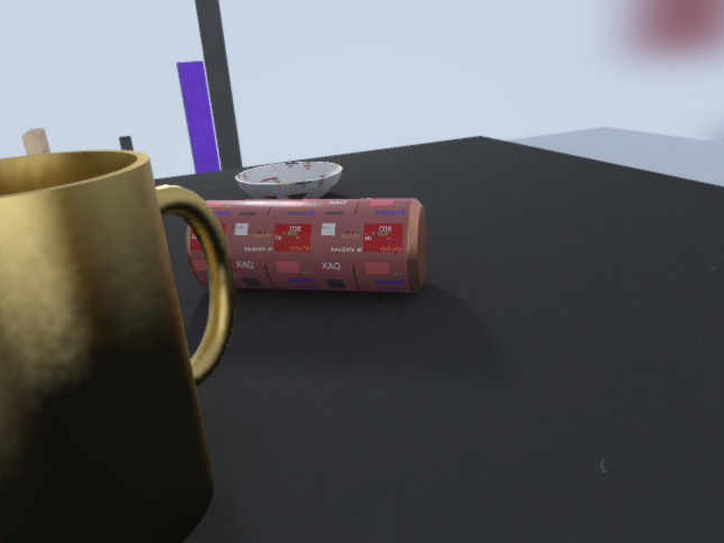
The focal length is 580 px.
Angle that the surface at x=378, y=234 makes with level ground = 59 deg
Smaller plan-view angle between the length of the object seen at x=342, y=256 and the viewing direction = 76 deg
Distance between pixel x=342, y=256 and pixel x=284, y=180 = 29.7 centimetres
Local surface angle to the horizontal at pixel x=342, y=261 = 89 deg
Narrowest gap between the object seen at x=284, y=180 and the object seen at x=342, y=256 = 13.2 centimetres
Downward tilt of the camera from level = 22 deg
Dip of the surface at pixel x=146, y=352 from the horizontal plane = 90 deg
